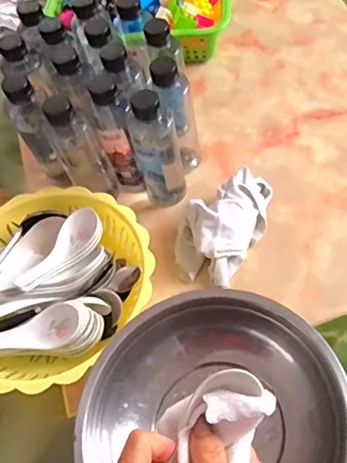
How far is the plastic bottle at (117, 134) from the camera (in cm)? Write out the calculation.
Endpoints: (102, 72), (129, 192)
Real size ≈ 15.6 cm
Size in pixels = sqrt((129 - 102)^2 + (192 - 72)^2) = 123 px
Focal length ≈ 490 px
Depth = focal length * real size / size in pixels = 490 * 15.6 / 123 = 62.1 cm
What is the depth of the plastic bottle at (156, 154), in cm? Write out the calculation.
Endpoints: (141, 89), (170, 205)
Real size ≈ 14.9 cm
Size in pixels = sqrt((170 - 141)^2 + (205 - 89)^2) = 120 px
Depth = focal length * real size / size in pixels = 490 * 14.9 / 120 = 60.8 cm
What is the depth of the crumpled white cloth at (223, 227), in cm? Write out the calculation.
Endpoints: (256, 177), (187, 282)
Real size ≈ 15.9 cm
Size in pixels = sqrt((256 - 187)^2 + (282 - 177)^2) = 126 px
Depth = focal length * real size / size in pixels = 490 * 15.9 / 126 = 61.8 cm
